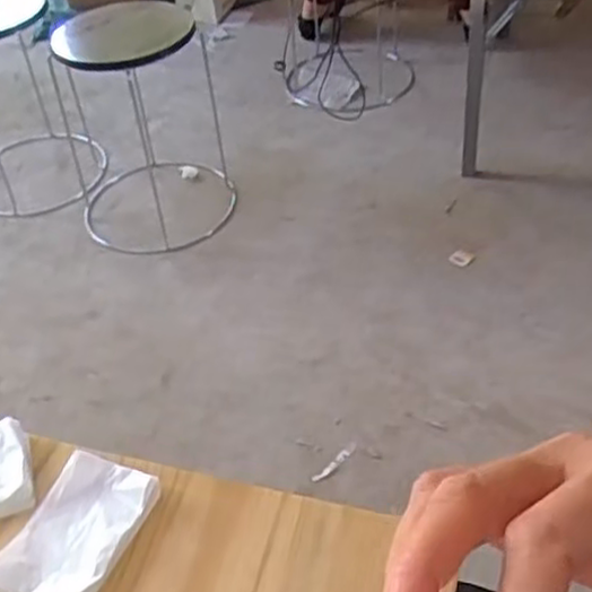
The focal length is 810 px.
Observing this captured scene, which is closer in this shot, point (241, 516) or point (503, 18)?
point (241, 516)

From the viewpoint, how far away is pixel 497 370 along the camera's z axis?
1.304 m

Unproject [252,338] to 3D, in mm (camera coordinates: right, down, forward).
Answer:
(-76, 74, 1411)

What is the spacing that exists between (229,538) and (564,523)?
0.427 meters

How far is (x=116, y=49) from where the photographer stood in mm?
1397

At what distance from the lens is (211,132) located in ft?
5.943

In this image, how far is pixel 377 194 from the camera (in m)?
1.639

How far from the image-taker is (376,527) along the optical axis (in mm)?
610

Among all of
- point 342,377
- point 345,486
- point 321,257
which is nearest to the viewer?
point 345,486

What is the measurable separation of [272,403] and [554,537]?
108.3cm

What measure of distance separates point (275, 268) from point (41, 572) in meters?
0.967

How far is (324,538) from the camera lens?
610 mm

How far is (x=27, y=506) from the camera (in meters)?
0.642

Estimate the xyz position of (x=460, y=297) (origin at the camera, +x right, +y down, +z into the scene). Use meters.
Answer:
(0.286, 0.003, 1.418)

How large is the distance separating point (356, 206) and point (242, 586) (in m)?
1.120

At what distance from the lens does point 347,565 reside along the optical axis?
59.5cm

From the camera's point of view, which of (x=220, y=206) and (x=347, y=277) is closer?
(x=347, y=277)

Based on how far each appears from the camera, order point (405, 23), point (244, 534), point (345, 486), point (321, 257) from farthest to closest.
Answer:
point (405, 23)
point (321, 257)
point (345, 486)
point (244, 534)

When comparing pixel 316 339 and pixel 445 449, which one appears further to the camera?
pixel 316 339

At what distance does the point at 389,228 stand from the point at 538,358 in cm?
35.5

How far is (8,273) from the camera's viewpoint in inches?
60.22

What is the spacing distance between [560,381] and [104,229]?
0.911 meters

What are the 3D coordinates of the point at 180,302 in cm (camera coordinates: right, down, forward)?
(-21.5, 1.1, 148.9)
